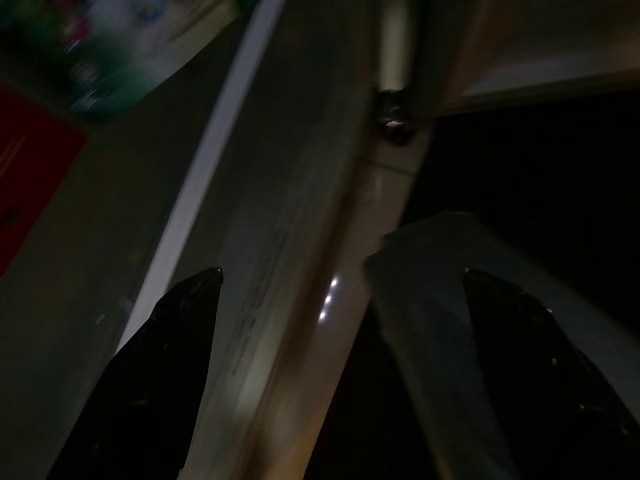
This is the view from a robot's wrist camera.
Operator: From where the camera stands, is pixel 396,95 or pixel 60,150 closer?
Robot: pixel 60,150
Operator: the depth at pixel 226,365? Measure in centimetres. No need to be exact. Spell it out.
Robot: thirty-one centimetres
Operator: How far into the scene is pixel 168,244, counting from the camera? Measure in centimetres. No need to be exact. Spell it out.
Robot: seventeen centimetres
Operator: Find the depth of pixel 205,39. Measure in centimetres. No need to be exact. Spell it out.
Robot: eighteen centimetres
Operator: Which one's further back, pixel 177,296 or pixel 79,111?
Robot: pixel 79,111
